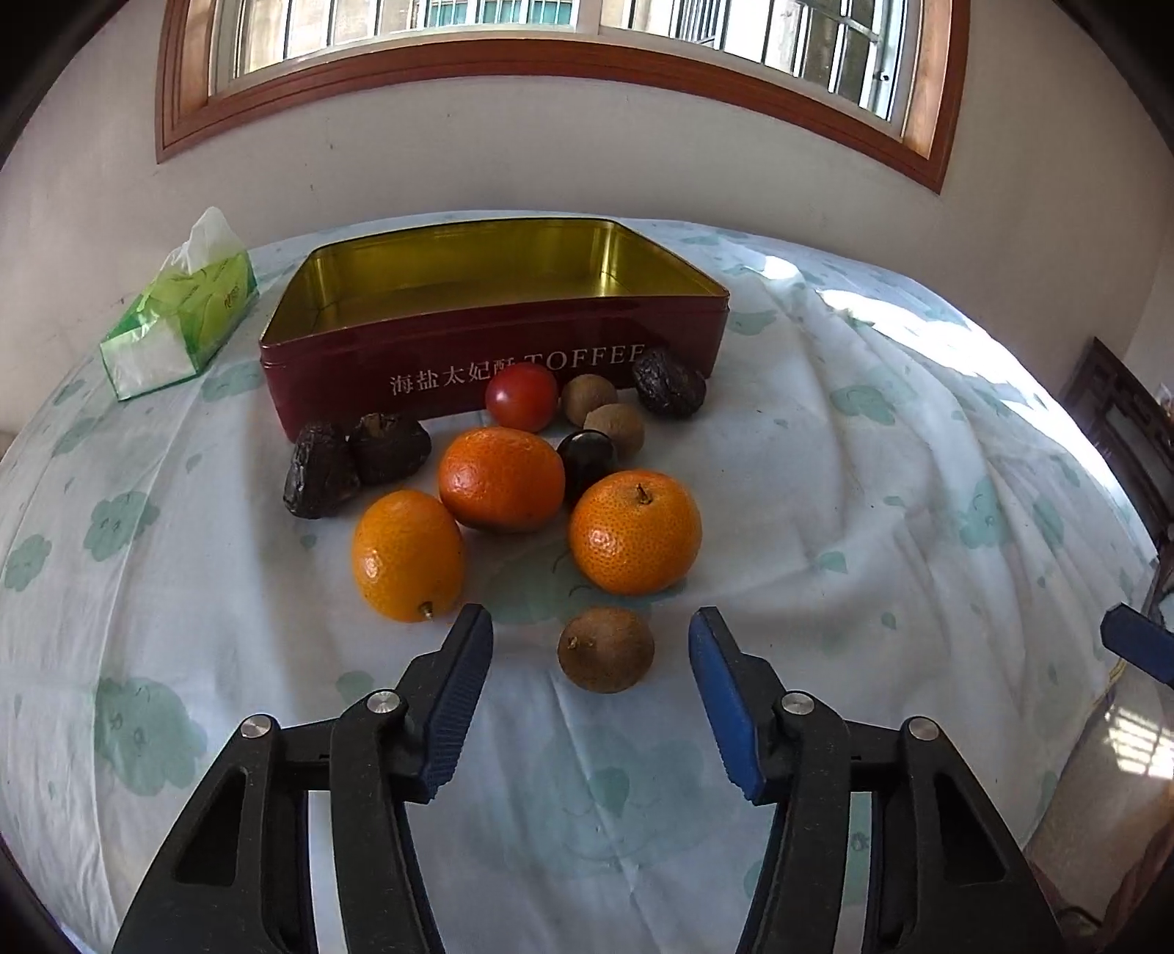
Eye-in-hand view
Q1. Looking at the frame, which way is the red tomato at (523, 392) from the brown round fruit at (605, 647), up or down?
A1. up

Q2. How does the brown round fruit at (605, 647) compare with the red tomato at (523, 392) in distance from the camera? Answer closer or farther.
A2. closer

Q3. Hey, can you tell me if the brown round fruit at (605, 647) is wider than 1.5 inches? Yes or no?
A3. no

